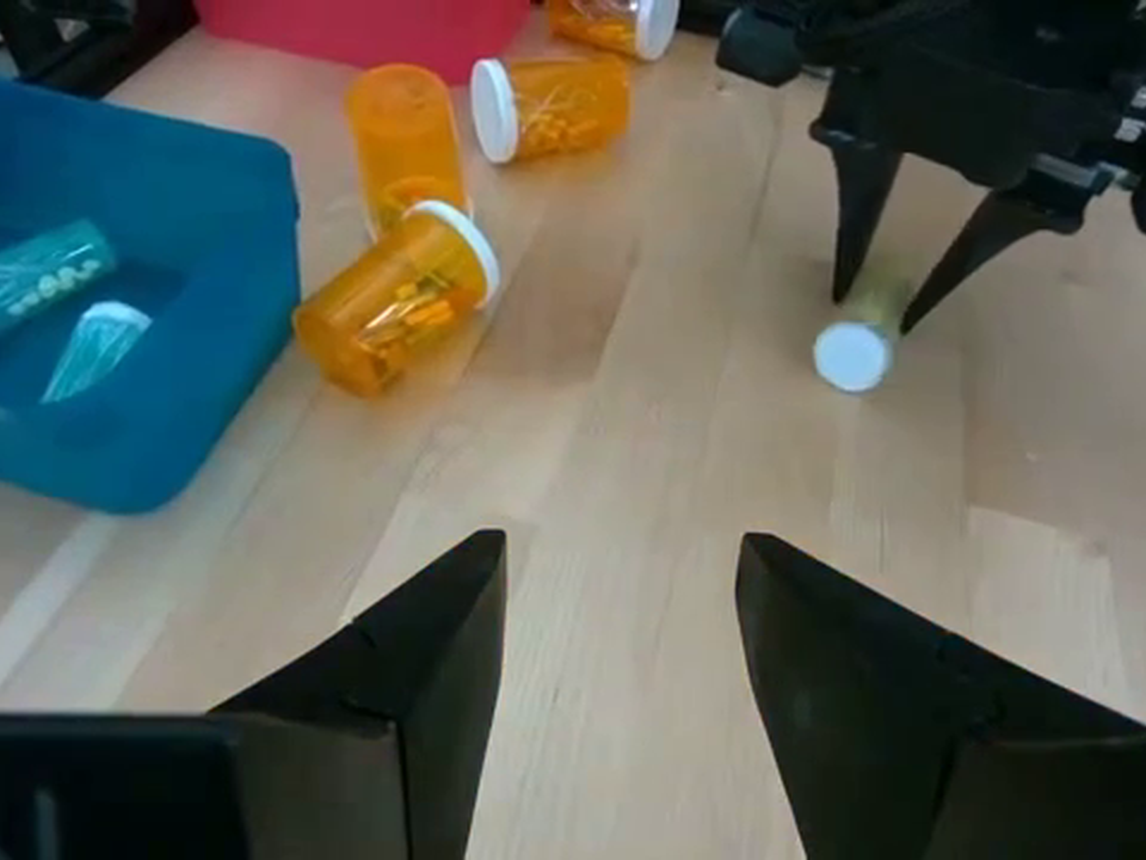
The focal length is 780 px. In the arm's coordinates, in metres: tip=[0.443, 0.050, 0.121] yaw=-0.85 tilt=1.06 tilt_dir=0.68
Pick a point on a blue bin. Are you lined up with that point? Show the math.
Blue bin: pixel (168, 359)
Going straight down, the gripper lands at: (560, 817)
Error right in the image ~ -0.119 m
Error up in the image ~ 0.106 m
Image right, in the arm's axes = (cos(yaw), sin(yaw)) = (cos(-0.85), sin(-0.85)) = (0.660, -0.751)
Image up, in the arm's axes = (-sin(yaw), cos(yaw)) = (0.751, 0.660)
Move = error right * image right + error up * image up = -0.119 * (0.660, -0.751) + 0.106 * (0.751, 0.660) = (0.001, 0.159) m
Goal = tip + move = (0.443, 0.050) + (0.001, 0.159) = (0.444, 0.209) m
Length of the move = sqrt(0.001**2 + 0.159**2) = 0.159 m
Lined up (within 0.02 m)? 0.159 >= 0.02, so no
